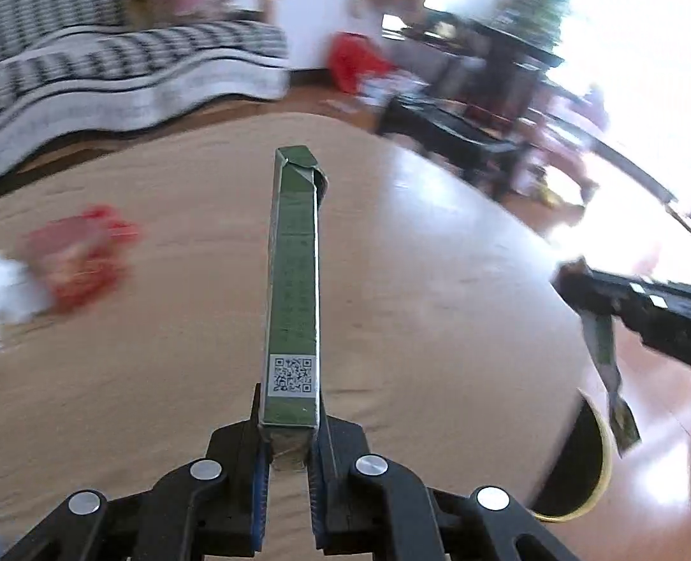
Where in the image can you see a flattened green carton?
(292, 297)

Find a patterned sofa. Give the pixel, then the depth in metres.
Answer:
(25, 75), 0.566 metres

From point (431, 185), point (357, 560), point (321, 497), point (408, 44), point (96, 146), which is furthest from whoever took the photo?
point (408, 44)

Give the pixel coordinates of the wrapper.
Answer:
(612, 384)

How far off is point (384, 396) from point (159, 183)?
12.03 inches

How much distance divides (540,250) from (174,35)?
37.82 inches

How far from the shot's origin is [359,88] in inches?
82.36

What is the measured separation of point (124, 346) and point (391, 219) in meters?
0.272

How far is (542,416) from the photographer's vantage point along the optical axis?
10.05 inches

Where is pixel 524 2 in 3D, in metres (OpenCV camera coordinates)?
(1.145, -1.636, 1.721)

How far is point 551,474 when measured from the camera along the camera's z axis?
22.2 centimetres

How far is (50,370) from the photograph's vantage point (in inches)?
7.83

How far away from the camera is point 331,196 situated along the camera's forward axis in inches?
15.74

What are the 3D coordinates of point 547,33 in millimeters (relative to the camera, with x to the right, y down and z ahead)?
(1309, -1495, 1813)

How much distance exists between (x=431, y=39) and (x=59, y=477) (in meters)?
2.817

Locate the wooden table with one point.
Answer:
(153, 456)

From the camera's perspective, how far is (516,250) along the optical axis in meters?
0.401

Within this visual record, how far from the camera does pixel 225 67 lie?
87.9 centimetres

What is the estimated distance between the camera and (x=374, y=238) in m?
0.361

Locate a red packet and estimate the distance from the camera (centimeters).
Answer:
[77,258], 24.0 centimeters

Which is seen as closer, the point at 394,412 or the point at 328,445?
the point at 328,445

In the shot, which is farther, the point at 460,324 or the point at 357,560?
the point at 460,324
